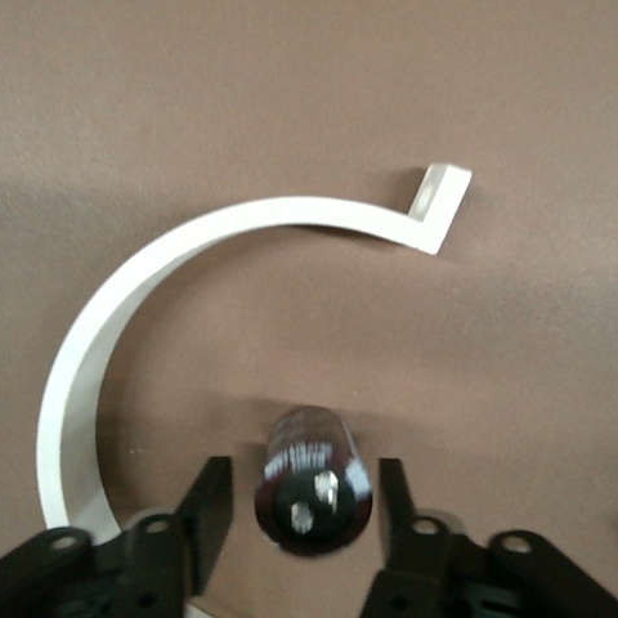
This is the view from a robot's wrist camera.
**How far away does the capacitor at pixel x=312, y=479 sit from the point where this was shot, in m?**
0.124 meters

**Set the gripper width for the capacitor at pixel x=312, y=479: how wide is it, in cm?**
2.8 centimeters

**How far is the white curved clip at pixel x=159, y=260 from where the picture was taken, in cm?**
13.4 centimeters

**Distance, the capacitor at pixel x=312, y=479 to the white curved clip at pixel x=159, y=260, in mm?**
70 millimeters

